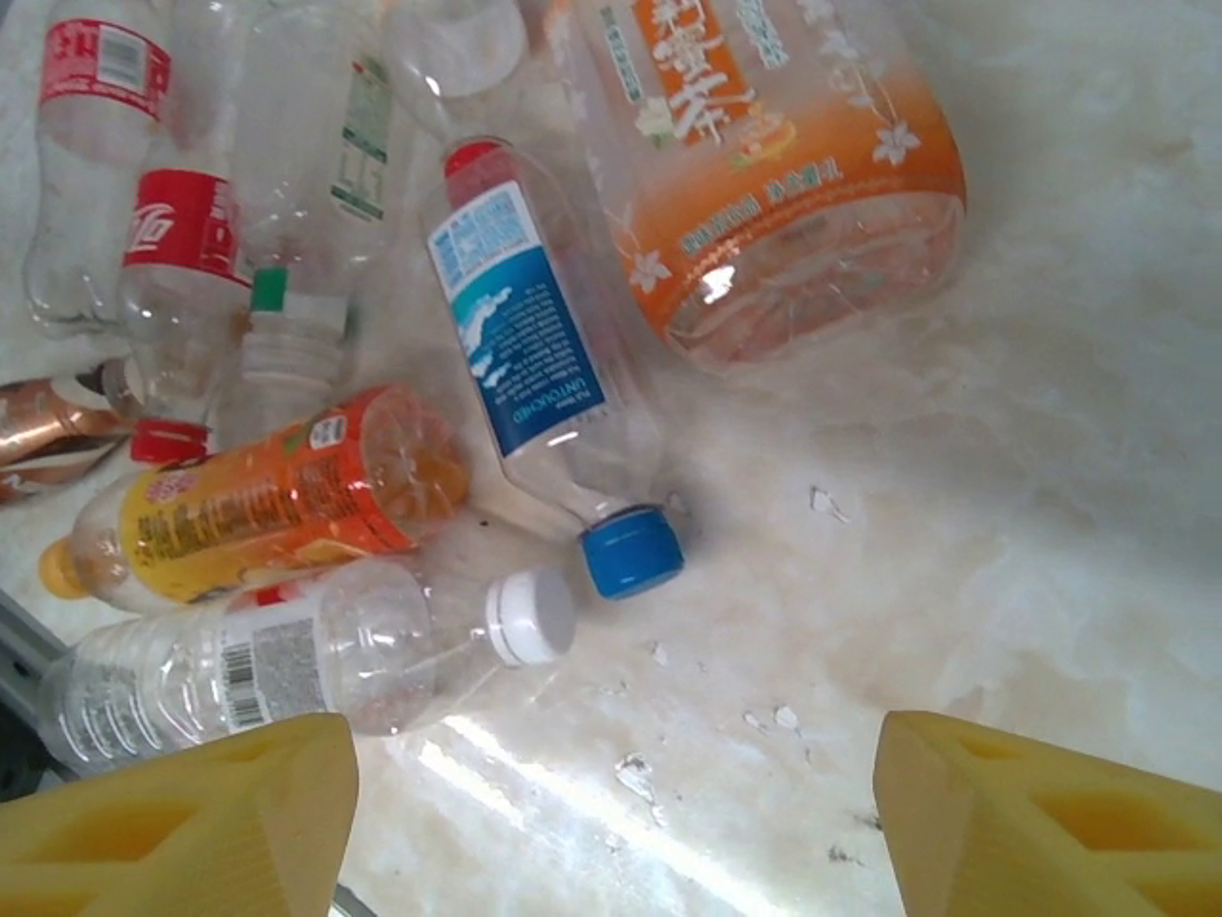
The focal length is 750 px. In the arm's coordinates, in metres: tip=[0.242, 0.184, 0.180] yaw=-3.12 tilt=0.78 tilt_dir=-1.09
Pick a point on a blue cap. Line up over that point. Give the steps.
Blue cap: pixel (632, 553)
Going straight down, the gripper lands at: (819, 681)
Error right in the picture ≈ -0.049 m
Error up in the picture ≈ 0.040 m
Picture right, in the arm's axes = (cos(yaw), sin(yaw)) = (cos(-3.12), sin(-3.12)) = (-1.000, -0.022)
Picture up, in the arm's axes = (-sin(yaw), cos(yaw)) = (0.022, -1.000)
Move = error right × picture right + error up × picture up = -0.049 × (-1.000, -0.022) + 0.040 × (0.022, -1.000) = (0.050, -0.039) m
Target = tip + move = (0.242, 0.184) + (0.050, -0.039) = (0.292, 0.145) m
Distance to move = √(0.050² + (-0.039)²) = 0.063 m
Lined up before the move (within 0.02 m)? 0.063 ≥ 0.02, so no
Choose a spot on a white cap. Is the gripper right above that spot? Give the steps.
White cap: pixel (533, 618)
Going straight down, the gripper lands at: (819, 681)
Error right in the picture ≈ -0.081 m
Error up in the picture ≈ 0.021 m
Picture right, in the arm's axes = (cos(yaw), sin(yaw)) = (cos(-3.12), sin(-3.12)) = (-1.000, -0.022)
Picture up, in the arm's axes = (-sin(yaw), cos(yaw)) = (0.022, -1.000)
Move = error right × picture right + error up × picture up = -0.081 × (-1.000, -0.022) + 0.021 × (0.022, -1.000) = (0.081, -0.019) m
Target = tip + move = (0.242, 0.184) + (0.081, -0.019) = (0.323, 0.165) m
Distance to move = √(0.081² + (-0.019)²) = 0.083 m
Lined up (within 0.02 m)? 0.083 ≥ 0.02, so no
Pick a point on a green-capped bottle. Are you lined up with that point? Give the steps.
Green-capped bottle: pixel (287, 325)
Going straight down, the gripper lands at: (819, 681)
Error right in the picture ≈ -0.203 m
Error up in the picture ≈ 0.143 m
Picture right, in the arm's axes = (cos(yaw), sin(yaw)) = (cos(-3.12), sin(-3.12)) = (-1.000, -0.022)
Picture up, in the arm's axes = (-sin(yaw), cos(yaw)) = (0.022, -1.000)
Move = error right × picture right + error up × picture up = -0.203 × (-1.000, -0.022) + 0.143 × (0.022, -1.000) = (0.206, -0.139) m
Target = tip + move = (0.242, 0.184) + (0.206, -0.139) = (0.448, 0.045) m
Distance to move = √(0.206² + (-0.139)²) = 0.249 m
Lined up (within 0.02 m)? 0.249 ≥ 0.02, so no
